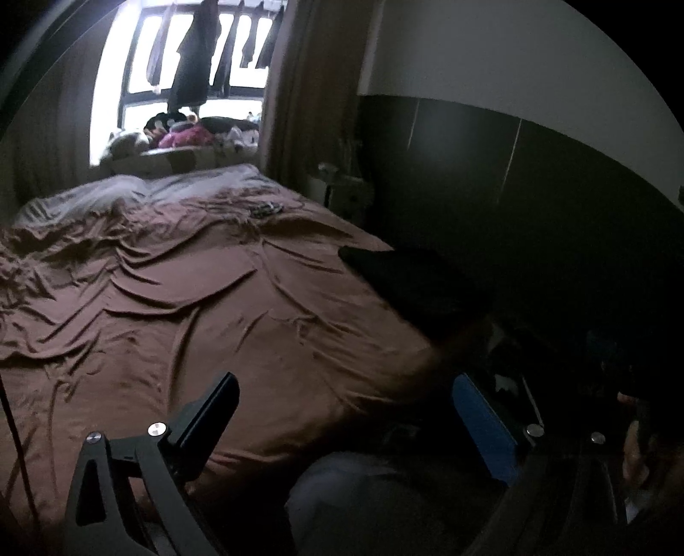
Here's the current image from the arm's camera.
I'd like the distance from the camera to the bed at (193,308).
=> 43 centimeters.
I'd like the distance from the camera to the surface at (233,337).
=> 40 centimeters.
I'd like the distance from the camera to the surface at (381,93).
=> 148 centimeters.
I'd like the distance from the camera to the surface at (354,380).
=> 38 centimeters.
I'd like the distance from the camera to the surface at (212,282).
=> 50 centimeters.
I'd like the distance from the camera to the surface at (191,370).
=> 32 centimeters.
